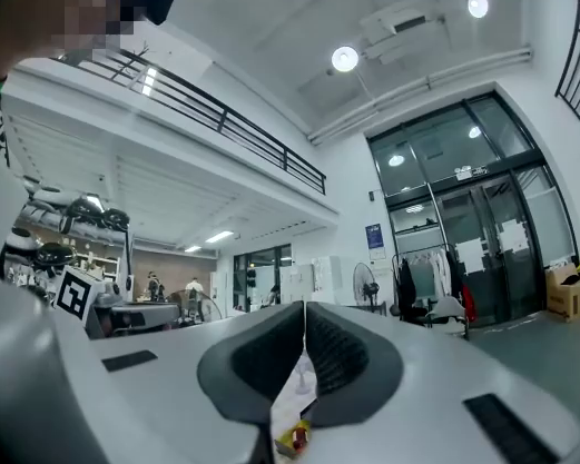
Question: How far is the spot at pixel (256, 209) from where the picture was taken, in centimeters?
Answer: It's 346cm away.

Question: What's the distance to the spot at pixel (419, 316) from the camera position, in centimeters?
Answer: 248cm, roughly.

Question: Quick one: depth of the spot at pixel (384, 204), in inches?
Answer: The spot at pixel (384, 204) sits about 125in away.

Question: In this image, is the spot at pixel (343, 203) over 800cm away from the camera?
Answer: no

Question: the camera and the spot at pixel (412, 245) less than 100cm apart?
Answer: no

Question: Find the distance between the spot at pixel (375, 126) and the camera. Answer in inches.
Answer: 138in, roughly.

